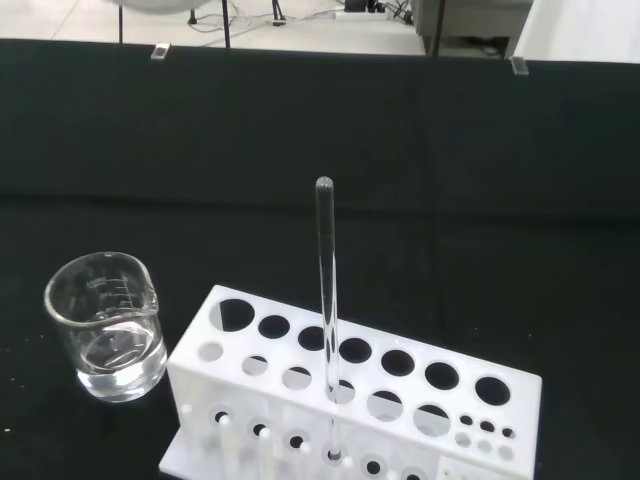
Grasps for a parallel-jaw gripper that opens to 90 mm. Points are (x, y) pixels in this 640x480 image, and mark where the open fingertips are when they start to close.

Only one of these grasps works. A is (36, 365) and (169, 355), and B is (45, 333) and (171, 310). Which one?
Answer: B

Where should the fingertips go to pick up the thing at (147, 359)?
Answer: [[39, 336], [169, 292]]

